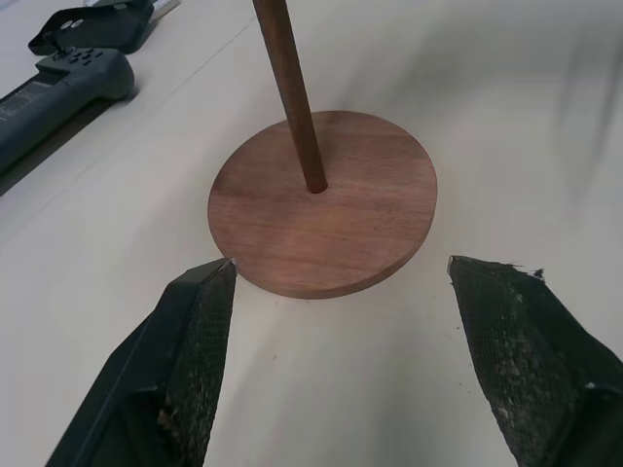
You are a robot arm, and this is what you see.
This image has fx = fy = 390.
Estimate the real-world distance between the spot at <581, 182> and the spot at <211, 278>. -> approximately 221 millimeters
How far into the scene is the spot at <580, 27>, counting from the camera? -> approximately 282 millimeters
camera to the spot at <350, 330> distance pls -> approximately 193 millimeters
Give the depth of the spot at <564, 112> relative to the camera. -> approximately 243 millimeters
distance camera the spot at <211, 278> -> approximately 84 millimeters
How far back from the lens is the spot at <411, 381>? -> approximately 170 millimeters
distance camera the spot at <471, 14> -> approximately 318 millimeters
